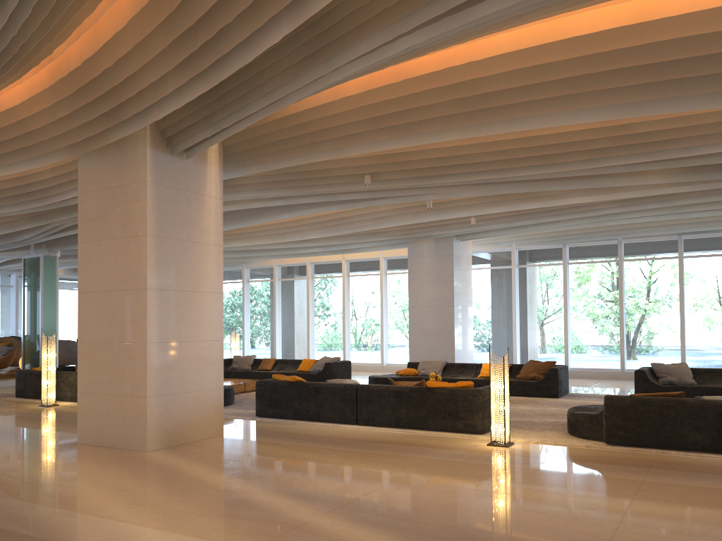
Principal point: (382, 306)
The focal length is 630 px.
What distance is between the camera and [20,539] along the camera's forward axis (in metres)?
4.23

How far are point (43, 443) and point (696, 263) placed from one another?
14.1 meters

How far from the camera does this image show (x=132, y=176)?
737cm

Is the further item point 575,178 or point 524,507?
point 575,178

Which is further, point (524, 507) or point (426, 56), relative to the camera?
point (426, 56)

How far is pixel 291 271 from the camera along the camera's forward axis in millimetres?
21011

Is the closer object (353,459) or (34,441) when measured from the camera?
(353,459)

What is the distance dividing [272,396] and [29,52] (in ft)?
18.3

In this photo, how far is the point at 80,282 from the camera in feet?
25.6

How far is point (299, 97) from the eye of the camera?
5701 millimetres

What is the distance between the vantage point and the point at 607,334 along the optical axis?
1606 centimetres

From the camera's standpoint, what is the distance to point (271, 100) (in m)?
5.80

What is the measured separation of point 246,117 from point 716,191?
319 inches

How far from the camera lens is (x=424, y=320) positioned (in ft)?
51.3

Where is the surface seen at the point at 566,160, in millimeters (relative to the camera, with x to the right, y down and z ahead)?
(2452, -1944, 8338)

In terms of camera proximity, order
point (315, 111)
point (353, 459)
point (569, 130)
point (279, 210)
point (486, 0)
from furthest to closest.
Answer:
point (279, 210) → point (569, 130) → point (315, 111) → point (353, 459) → point (486, 0)

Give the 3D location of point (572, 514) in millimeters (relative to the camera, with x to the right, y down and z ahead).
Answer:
(1412, 1551, 4659)

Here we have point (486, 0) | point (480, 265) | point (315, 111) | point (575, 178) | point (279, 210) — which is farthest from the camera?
point (480, 265)

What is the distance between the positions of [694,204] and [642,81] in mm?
6720

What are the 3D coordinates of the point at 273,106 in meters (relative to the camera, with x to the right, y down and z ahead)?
(-1.06, -1.94, 6.06)

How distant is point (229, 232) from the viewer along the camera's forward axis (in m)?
15.6

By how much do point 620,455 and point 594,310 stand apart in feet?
33.0

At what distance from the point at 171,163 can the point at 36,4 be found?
9.78 ft
